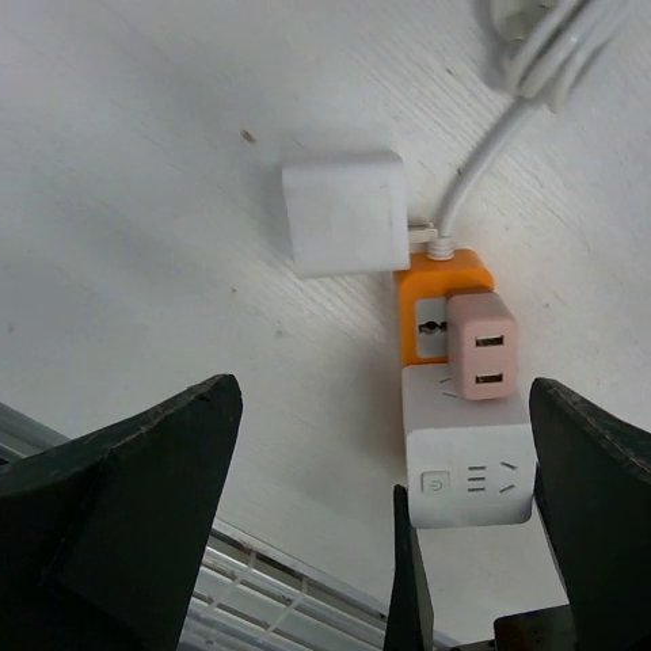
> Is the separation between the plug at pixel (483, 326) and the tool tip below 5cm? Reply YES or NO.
NO
